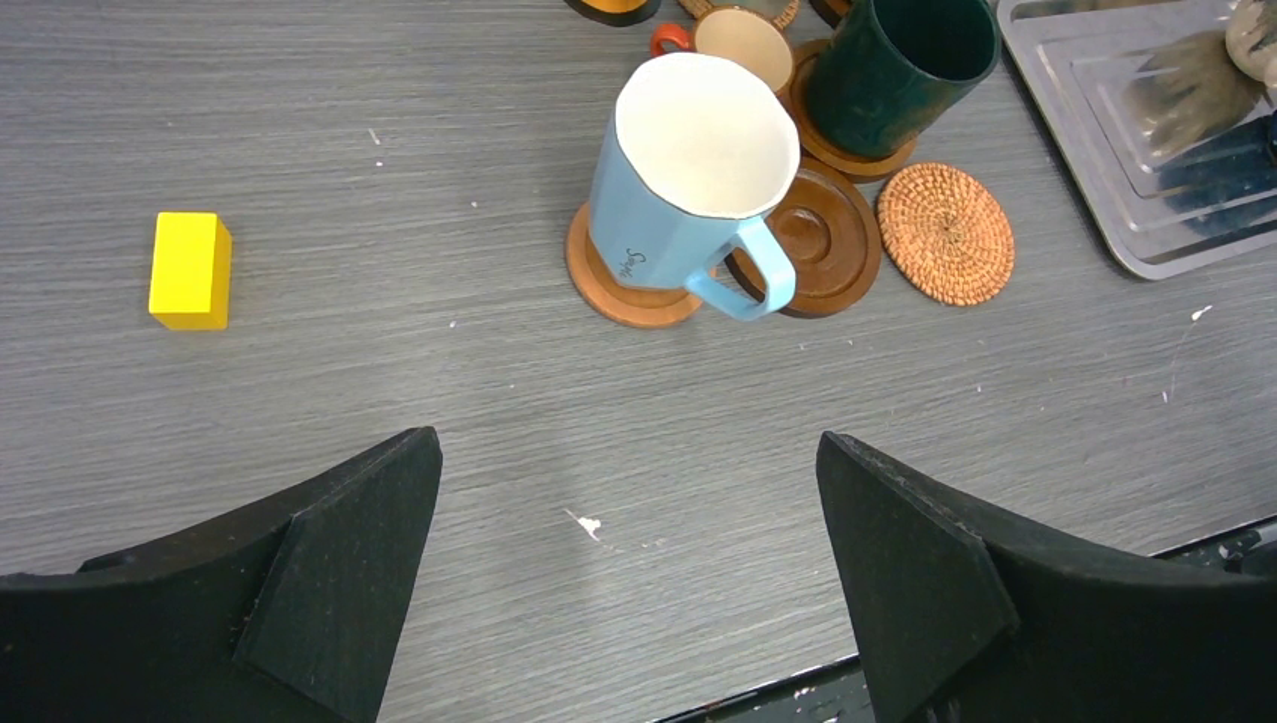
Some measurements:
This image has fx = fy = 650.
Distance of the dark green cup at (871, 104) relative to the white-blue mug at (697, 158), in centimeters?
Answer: 18.0 cm.
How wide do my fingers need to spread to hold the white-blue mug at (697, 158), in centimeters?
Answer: 8.5 cm.
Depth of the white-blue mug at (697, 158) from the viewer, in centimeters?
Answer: 27.3 cm.
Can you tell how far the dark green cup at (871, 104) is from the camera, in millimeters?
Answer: 391 mm.
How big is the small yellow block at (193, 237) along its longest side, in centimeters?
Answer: 5.5 cm.
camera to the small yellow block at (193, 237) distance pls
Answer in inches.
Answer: 11.9 in.
